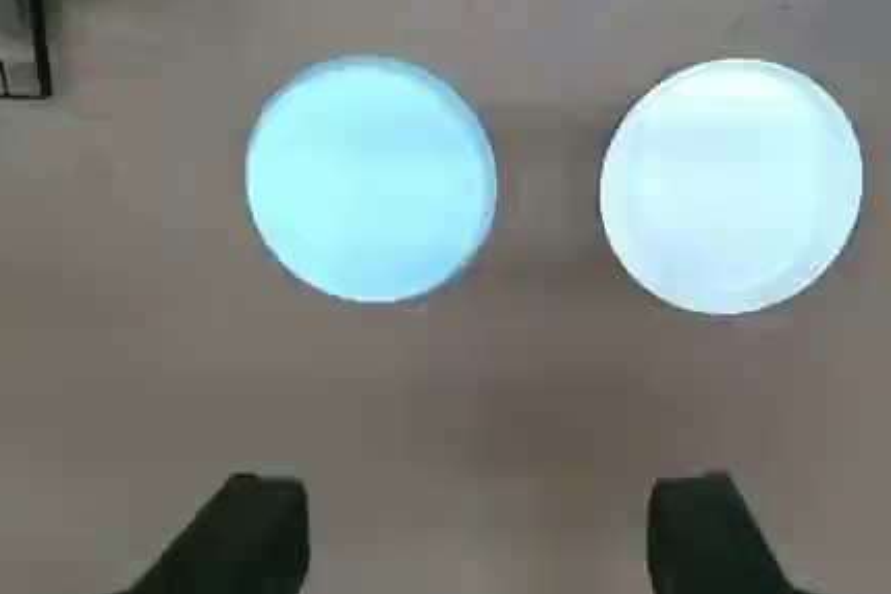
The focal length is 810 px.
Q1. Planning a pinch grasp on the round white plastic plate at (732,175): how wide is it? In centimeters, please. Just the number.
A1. 18.5

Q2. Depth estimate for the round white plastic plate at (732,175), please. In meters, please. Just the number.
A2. 0.576

